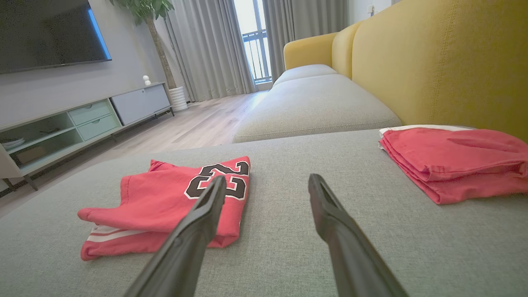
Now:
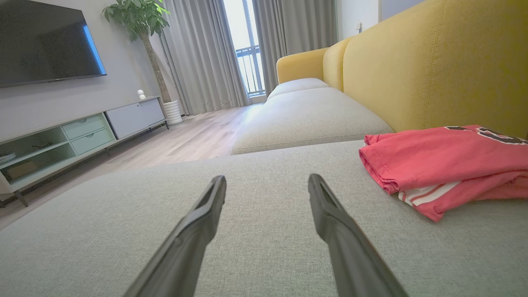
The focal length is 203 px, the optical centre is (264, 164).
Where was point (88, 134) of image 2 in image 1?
[94, 120]
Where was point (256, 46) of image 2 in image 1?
[263, 30]
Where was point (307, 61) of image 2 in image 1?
[316, 46]
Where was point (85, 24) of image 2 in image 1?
[89, 7]
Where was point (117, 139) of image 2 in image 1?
[123, 125]
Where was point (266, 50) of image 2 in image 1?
[273, 35]
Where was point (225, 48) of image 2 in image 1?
[231, 32]
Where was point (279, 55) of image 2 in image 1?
[286, 40]
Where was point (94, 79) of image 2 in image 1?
[99, 64]
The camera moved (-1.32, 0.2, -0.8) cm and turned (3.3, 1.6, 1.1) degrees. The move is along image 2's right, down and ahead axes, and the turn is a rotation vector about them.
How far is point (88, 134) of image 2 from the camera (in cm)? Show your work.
Same point in image 1: (94, 120)
Lens distortion: small
Without the rotation = (94, 120) rotated by (-3.3, -1.6, -1.1) degrees = (85, 135)
Shift in x = 85 - 88 = -3 px, too small to triangulate
Depth by eye ≈ 187.6 cm
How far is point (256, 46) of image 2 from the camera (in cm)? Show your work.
Same point in image 1: (263, 30)
Lens distortion: small
Without the rotation = (263, 30) rotated by (-3.3, -1.6, -1.1) degrees = (255, 46)
Shift in x = 255 - 256 = -1 px, too small to triangulate
Depth by eye ≈ 352.6 cm
